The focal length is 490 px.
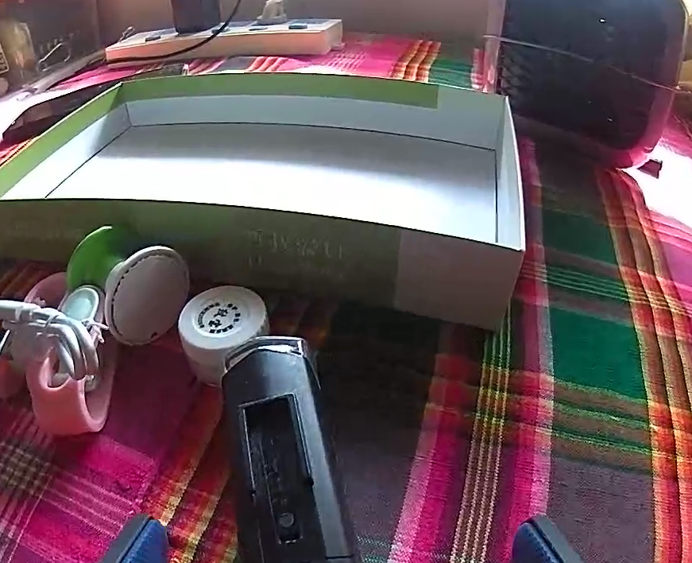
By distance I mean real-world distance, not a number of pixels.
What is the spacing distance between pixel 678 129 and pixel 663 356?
0.363 meters

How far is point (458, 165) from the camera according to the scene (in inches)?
9.79

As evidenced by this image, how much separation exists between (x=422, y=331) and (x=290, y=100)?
0.177 m

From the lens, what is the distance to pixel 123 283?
13.7 cm

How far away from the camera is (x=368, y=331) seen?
16.1cm

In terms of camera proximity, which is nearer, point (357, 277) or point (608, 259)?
point (357, 277)

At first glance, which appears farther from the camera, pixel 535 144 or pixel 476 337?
pixel 535 144

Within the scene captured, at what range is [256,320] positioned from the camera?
0.139 meters

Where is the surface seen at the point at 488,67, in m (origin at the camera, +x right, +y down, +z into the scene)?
(0.088, -0.140, 0.283)

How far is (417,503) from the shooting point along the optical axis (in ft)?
0.379

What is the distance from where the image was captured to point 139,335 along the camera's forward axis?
0.150 meters

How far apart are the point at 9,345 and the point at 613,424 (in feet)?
0.643

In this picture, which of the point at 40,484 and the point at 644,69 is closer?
the point at 40,484

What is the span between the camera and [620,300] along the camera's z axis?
178mm

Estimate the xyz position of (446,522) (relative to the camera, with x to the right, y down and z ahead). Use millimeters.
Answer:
(26, 60, 111)

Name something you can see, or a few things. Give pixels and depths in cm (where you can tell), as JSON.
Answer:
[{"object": "white round jar", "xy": [225, 328], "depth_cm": 13.7}, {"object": "box", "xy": [213, 232], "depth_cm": 16.1}, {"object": "white cable", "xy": [46, 328]}, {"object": "pink band", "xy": [70, 391]}, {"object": "black fan", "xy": [586, 57], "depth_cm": 23.4}]

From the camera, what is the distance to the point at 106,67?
489mm

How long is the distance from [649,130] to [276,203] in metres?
0.215
